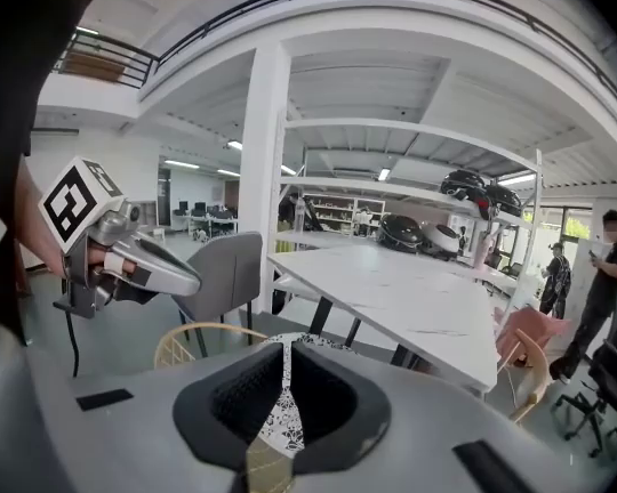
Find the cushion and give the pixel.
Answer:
(287, 420)

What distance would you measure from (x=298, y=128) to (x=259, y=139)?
11.47 inches

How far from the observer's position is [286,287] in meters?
1.403

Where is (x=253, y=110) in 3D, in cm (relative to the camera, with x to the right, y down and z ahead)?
(-37.8, -101.2, 104.5)

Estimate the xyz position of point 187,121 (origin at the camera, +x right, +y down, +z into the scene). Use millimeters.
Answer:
(-2132, -2365, 2337)

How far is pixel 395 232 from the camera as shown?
1120 mm

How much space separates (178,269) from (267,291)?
1348mm

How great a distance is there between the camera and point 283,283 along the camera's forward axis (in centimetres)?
145.3

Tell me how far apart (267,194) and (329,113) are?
2.111 meters

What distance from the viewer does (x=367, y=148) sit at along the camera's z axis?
55.95 inches

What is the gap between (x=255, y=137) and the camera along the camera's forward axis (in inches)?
42.79

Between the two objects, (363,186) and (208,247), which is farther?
(363,186)

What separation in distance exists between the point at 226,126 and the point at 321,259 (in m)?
3.573

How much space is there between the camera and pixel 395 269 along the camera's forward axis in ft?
2.182

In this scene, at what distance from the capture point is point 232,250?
0.623 metres

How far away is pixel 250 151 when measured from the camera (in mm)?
1118

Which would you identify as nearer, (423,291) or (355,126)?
(423,291)

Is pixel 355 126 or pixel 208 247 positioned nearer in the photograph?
pixel 208 247
